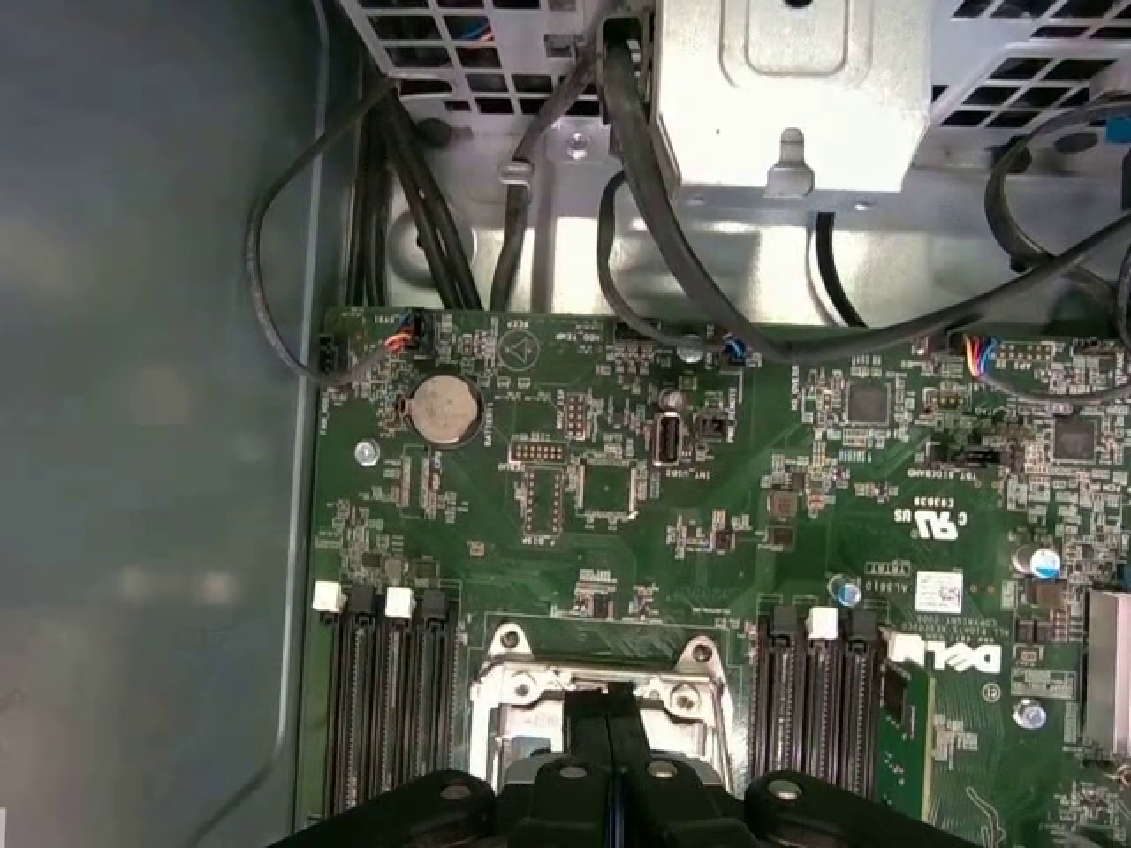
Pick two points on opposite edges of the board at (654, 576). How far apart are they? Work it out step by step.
Actual size ≈ 22.5 cm
Opposite edges: (312, 564), (1087, 592)
Apparent size = √((1087 − 312)² + (592 − 564)²) = 776 px
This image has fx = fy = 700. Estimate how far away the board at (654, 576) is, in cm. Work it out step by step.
Depth = focal length × actual size ÷ apparent size = 700 × 22.5 ÷ 776 = 20.3 cm
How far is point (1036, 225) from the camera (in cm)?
21.4
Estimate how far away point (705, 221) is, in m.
0.221
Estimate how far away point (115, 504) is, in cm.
12.9
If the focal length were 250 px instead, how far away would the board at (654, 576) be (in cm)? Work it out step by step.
Depth = focal length × actual size ÷ apparent size = 250 × 22.5 ÷ 776 = 7.2 cm
